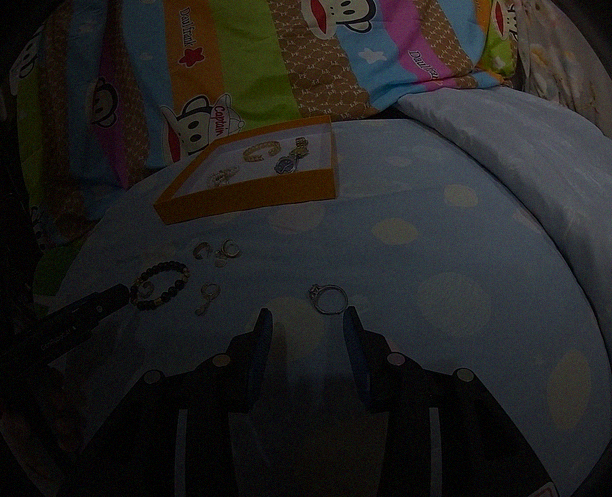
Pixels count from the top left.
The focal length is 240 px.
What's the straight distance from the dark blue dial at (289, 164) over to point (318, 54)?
Around 0.385 metres, point to point.
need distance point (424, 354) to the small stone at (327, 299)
My estimate is 0.066 metres.
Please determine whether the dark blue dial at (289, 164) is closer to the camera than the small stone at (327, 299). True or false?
False
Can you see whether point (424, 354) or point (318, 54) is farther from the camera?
Point (318, 54), by depth.
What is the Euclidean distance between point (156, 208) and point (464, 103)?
I get 0.514 metres.
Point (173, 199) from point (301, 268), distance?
Best guess: 0.167 metres.
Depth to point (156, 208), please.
The camera is 0.232 metres from point (156, 208).
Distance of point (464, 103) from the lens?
Maybe 0.291 metres.
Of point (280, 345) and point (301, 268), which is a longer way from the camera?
Point (301, 268), by depth.
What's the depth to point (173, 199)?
Estimated at 0.223 metres.
